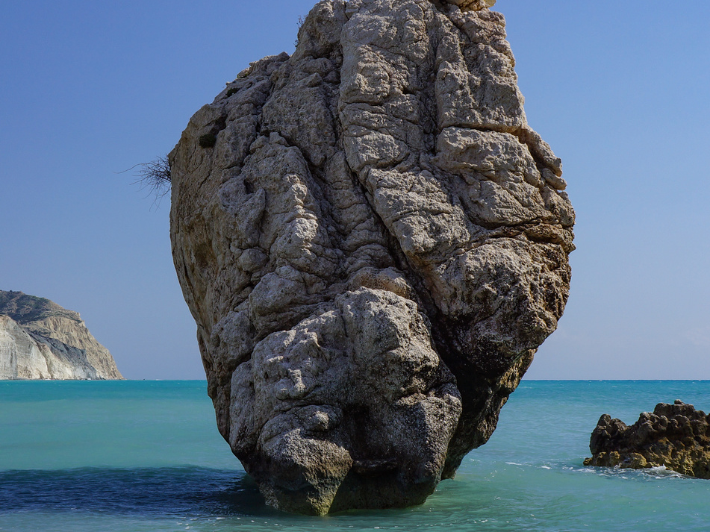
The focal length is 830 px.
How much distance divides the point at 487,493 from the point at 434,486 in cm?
289

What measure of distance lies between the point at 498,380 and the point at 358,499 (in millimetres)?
2804

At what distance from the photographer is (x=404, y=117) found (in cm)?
1321

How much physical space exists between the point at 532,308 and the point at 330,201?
345cm

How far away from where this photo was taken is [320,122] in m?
13.3

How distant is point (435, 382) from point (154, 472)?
792 cm

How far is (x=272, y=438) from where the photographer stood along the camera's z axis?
11.5 meters

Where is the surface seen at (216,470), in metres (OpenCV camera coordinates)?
(-3.01, 4.42, 17.92)

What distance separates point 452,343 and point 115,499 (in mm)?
6181

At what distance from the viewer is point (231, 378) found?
1282cm

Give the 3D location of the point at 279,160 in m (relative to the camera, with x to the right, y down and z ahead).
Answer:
(-1.21, -1.69, 13.14)

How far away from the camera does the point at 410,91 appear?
1343 centimetres

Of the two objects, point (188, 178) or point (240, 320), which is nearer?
point (240, 320)

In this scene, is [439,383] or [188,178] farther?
[188,178]

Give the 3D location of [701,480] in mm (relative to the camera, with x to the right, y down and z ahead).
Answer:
(6886, 4296, 17638)

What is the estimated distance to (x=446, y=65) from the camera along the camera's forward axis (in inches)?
527

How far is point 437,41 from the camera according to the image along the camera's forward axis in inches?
536

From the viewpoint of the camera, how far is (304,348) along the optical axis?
455 inches

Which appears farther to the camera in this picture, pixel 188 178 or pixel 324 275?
pixel 188 178

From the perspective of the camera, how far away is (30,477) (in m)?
16.1

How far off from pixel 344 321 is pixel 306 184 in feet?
7.96
